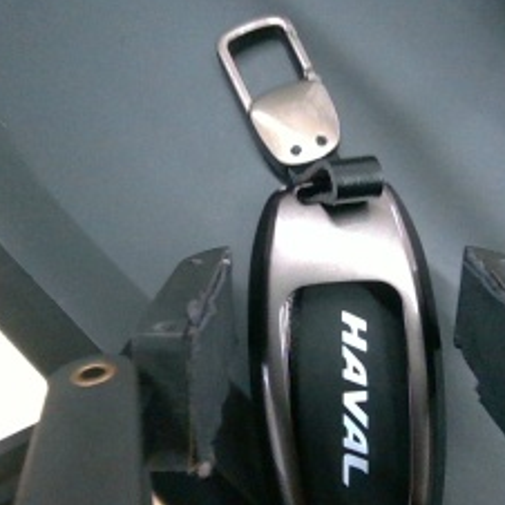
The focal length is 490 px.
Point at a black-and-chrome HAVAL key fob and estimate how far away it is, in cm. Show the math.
Pixel: (342, 325)
Edge pixels: (251, 339), (439, 339)
Size in the image = 439 - 251 = 188 px
Actual size: about 3.5 cm
Distance from the camera = focal length * actual size / size in the image = 490 * 3.5 / 188 = 9.1 cm
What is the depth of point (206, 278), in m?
0.09
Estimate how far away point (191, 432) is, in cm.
6.9
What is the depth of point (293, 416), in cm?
8.7
